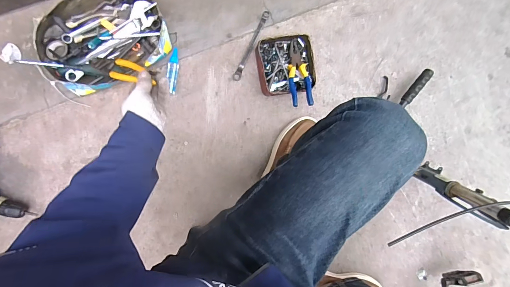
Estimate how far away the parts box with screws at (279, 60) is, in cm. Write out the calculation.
Edge pixels: (281, 36), (289, 93)
True size across the view ≈ 16.8 cm
Apparent size = √((289 - 281)² + (93 - 36)²) = 58 px
Focal length ≈ 280 px
Depth = focal length × true size / apparent size = 280 × 16.8 / 58 = 81.1 cm
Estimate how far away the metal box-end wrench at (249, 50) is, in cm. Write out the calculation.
Edge pixels: (268, 10), (234, 80)
True size across the view ≈ 22.3 cm
Apparent size = √((268 - 234)² + (80 - 10)²) = 78 px
Depth = focal length × true size / apparent size = 280 × 22.3 / 78 = 80.1 cm
